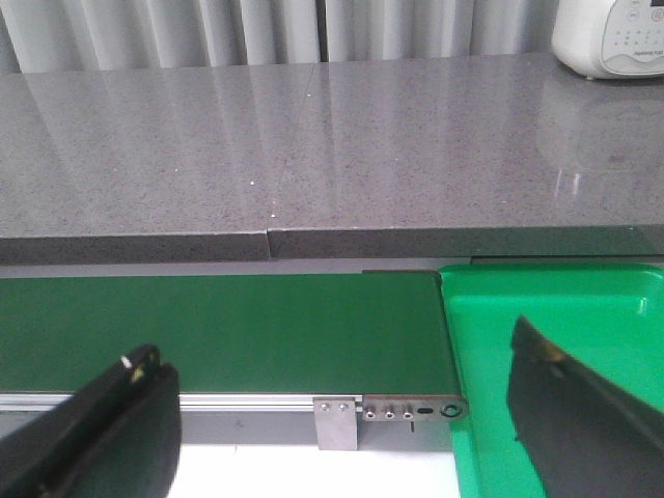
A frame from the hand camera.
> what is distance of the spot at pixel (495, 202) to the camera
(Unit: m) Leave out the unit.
0.57
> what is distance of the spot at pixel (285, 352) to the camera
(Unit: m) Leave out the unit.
0.44
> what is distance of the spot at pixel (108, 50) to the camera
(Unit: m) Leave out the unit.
1.10
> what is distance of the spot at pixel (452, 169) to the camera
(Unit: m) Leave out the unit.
0.64
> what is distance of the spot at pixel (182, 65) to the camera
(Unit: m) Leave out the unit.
1.12
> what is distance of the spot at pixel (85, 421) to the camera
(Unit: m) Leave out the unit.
0.08
